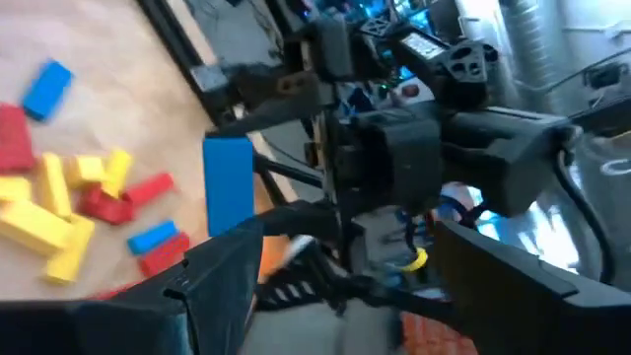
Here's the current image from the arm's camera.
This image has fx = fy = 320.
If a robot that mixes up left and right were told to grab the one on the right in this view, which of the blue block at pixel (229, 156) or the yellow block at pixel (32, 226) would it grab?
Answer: the yellow block
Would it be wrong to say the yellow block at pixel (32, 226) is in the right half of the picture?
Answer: yes
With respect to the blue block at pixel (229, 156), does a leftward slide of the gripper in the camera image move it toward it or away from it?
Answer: toward it
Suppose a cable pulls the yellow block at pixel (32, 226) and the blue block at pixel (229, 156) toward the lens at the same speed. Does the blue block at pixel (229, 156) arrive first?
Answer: yes
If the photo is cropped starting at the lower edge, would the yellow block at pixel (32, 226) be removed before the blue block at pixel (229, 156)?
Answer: yes
